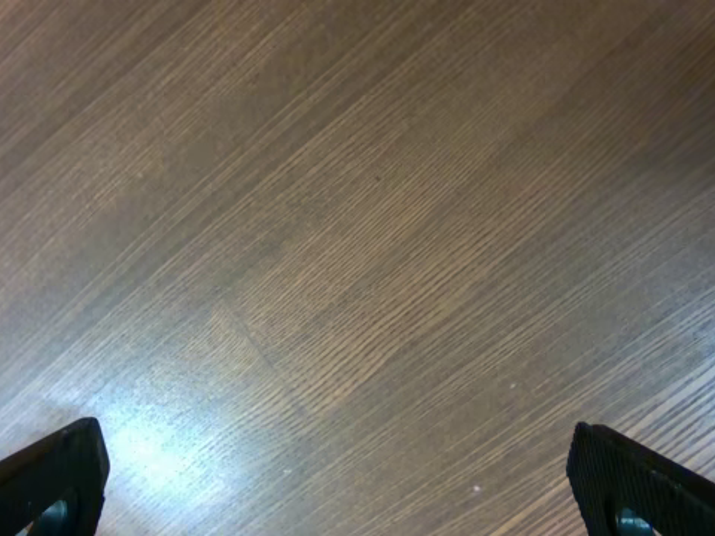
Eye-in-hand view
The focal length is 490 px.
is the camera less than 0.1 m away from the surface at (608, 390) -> no
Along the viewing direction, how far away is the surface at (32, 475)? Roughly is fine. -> ~0.07 m
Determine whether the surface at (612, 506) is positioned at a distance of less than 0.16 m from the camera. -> yes
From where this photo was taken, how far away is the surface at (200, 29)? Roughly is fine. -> ~0.33 m
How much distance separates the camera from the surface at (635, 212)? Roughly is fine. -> ~0.29 m
